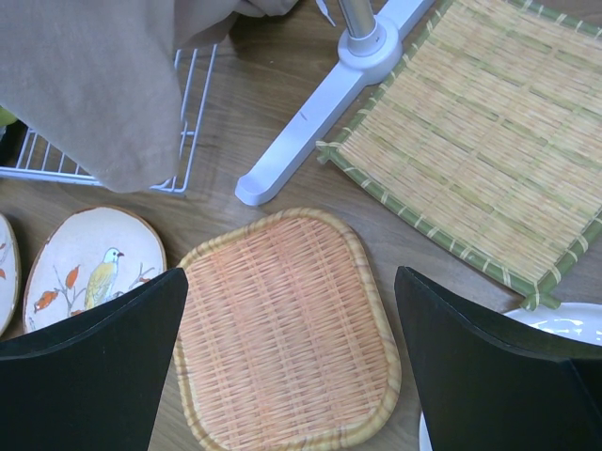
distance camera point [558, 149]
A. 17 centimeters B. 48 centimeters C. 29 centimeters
C.
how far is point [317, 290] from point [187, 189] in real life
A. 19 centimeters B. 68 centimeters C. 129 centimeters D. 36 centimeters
A.
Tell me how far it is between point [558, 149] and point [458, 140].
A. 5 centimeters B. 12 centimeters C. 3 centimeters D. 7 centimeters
D.
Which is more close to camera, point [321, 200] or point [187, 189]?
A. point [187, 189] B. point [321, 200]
B.
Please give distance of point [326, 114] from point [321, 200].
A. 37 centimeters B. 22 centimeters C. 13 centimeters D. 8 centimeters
D.
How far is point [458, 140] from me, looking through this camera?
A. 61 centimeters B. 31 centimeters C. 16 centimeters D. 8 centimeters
B.
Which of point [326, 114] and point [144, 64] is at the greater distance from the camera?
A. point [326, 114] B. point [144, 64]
A.
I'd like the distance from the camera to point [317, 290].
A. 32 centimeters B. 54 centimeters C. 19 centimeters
A.
